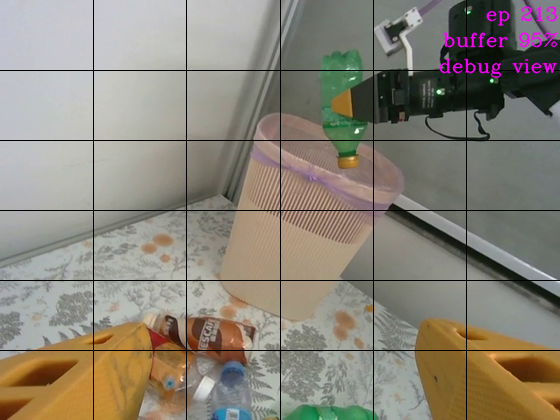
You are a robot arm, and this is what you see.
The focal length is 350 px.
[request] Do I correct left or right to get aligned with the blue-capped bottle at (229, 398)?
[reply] left
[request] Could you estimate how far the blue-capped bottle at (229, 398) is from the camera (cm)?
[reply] 44.5
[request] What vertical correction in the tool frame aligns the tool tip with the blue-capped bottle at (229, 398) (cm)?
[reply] 34.0 down
